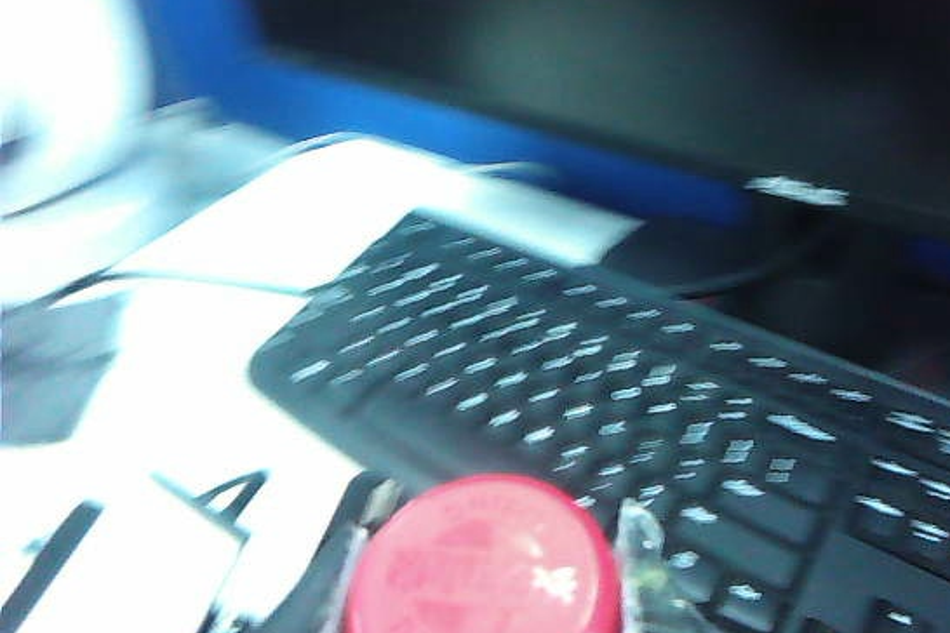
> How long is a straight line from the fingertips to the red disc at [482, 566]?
0.8 cm
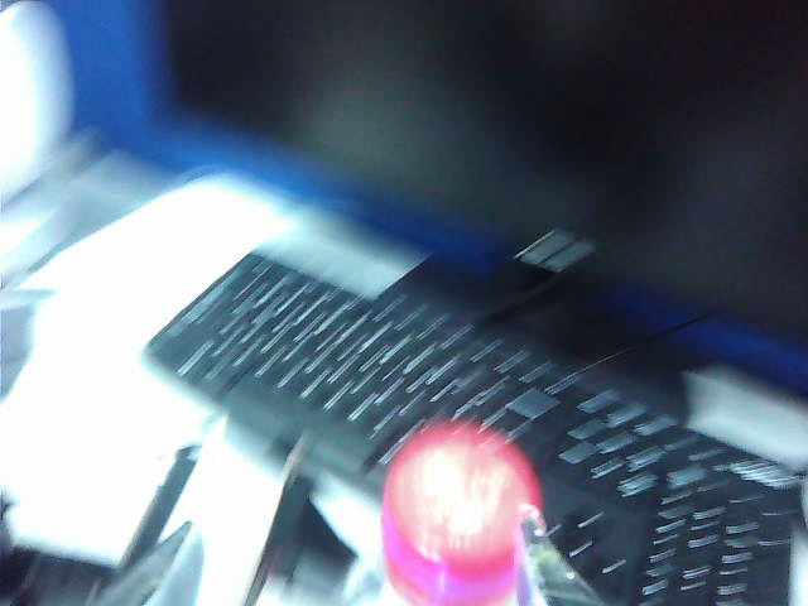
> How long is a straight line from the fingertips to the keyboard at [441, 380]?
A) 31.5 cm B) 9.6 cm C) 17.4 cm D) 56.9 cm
A
